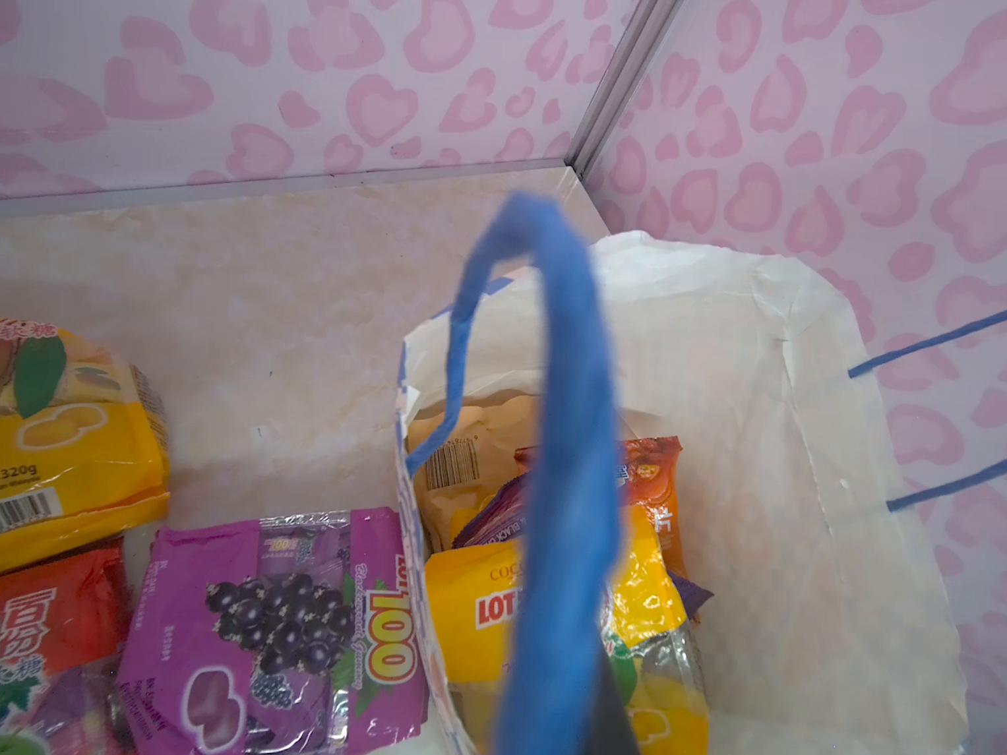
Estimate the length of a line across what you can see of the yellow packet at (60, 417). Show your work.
Real size ≈ 12.5 cm
Endpoints: (60, 330), (60, 552)
Size in the image = 552 - 330 = 222 px
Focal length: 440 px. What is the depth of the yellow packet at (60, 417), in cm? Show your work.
Depth = focal length × real size / size in the image = 440 × 12.5 / 222 = 24.8 cm
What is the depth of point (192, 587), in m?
0.248
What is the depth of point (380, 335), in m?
0.422
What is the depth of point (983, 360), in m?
0.409
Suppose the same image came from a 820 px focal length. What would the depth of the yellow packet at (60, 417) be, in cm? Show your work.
Depth = focal length × real size / size in the image = 820 × 12.5 / 222 = 46.2 cm
